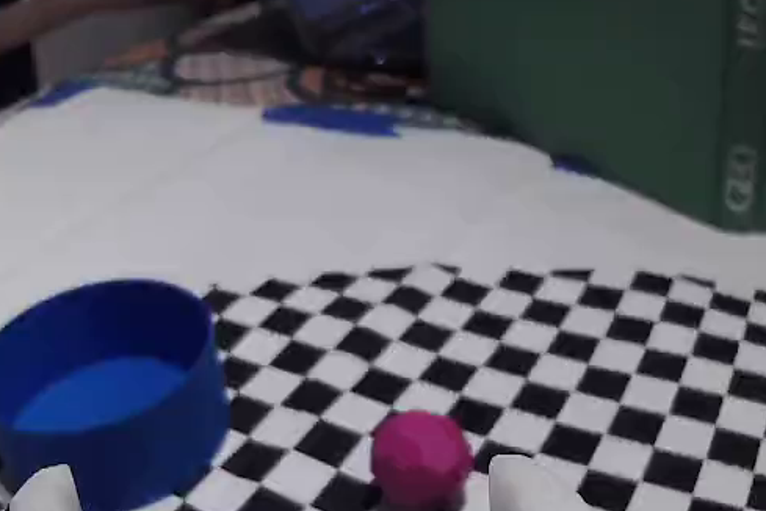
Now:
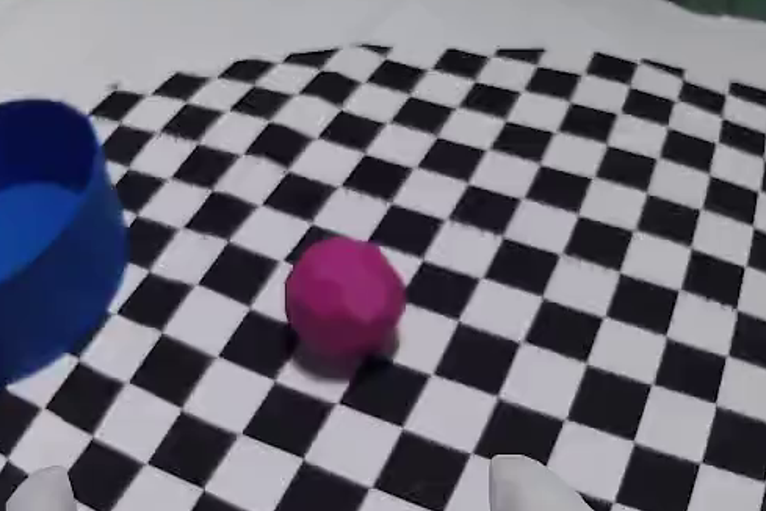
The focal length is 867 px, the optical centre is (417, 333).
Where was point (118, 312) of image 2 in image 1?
[220, 467]
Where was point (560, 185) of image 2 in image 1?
[604, 381]
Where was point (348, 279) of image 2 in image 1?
[425, 438]
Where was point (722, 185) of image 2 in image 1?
[745, 375]
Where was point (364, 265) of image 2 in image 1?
[439, 430]
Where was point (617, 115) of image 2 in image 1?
[655, 322]
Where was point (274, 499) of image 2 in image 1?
out of view
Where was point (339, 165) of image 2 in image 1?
[415, 362]
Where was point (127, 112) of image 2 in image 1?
[227, 308]
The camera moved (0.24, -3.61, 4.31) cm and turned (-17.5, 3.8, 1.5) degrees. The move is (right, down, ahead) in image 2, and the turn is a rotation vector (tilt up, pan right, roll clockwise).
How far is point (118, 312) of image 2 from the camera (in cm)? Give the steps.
Match in image 1: (220, 467)
Lens distortion: too large to triangulate
Estimated depth ≈ 26.0 cm
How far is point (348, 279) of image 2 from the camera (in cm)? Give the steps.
Match in image 1: (425, 438)
Lens distortion: small
Without the rotation = (425, 438) rotated by (17.5, -3.8, -1.5) degrees = (366, 171)
Parallax in y = 171 - 279 = -108 px
Pixels from centre = 171 - 333 = -162 px
Depth = (focal length × move down - pixels from centre × move ahead) / parallax = (867 × (-3.61) - (-162) × 4.31) / (-108) = (-3129.87 - (-698.22)) / (-108) = -2431.65 / (-108) = 22.5 cm
